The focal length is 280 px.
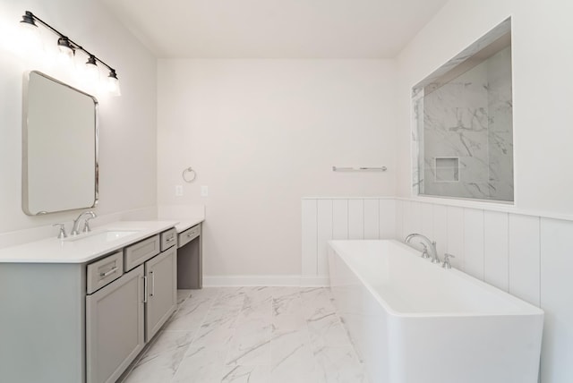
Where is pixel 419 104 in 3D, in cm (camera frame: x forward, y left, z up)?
(281, -134, 88)

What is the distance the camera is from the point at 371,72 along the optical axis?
3150mm

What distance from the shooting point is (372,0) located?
2.12 meters

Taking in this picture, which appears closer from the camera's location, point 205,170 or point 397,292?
point 397,292

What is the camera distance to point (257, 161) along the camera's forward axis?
10.3 ft

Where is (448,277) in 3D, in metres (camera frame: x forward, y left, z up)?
(1.89, -1.10, -0.59)

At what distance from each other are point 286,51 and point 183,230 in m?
2.10

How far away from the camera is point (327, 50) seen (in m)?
2.91

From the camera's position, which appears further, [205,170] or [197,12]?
[205,170]

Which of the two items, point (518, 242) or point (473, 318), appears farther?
point (518, 242)

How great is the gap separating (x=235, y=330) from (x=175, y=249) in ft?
2.67

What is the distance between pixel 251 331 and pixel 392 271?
1.43 meters

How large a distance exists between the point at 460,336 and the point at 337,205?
1999 millimetres

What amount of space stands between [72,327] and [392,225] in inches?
114

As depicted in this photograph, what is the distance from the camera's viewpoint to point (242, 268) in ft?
10.3

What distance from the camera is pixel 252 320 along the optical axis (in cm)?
236

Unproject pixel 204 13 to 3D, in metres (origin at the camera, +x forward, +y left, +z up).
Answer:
(2.28, 0.67, 1.45)

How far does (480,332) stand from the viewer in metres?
1.24

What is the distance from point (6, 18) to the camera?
140cm

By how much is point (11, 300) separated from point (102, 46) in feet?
6.13

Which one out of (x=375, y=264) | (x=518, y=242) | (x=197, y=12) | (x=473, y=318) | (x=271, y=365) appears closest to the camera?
(x=473, y=318)

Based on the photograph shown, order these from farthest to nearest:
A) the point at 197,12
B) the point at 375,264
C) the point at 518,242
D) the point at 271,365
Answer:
the point at 375,264
the point at 197,12
the point at 271,365
the point at 518,242

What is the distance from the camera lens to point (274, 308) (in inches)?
102
